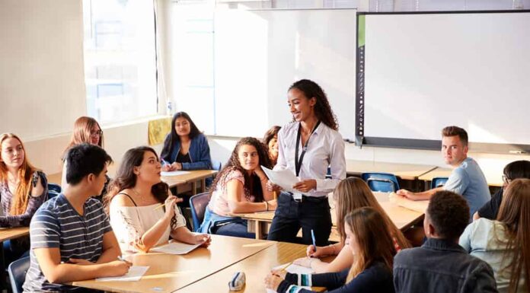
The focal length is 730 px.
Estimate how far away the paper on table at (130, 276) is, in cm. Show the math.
Edges: (96, 279), (149, 266)
Real span: about 29.3 cm
Span in pixels = sqrt((149 - 96)^2 + (279 - 266)^2) = 55 px
Distance from the camera = focal length * real span / span in pixels = 730 * 29.3 / 55 = 388.9 cm
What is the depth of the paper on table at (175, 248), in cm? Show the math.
Edges: (149, 251), (200, 244)
Real span: about 31.7 cm
Span in pixels = sqrt((200 - 149)^2 + (251 - 244)^2) = 51 px
Distance from the camera = focal length * real span / span in pixels = 730 * 31.7 / 51 = 453.7 cm
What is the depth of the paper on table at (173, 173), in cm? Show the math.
Edges: (160, 173), (189, 173)
Real span: about 30.6 cm
Span in pixels = 189 - 160 = 29 px
Distance from the camera = focal length * real span / span in pixels = 730 * 30.6 / 29 = 770.3 cm
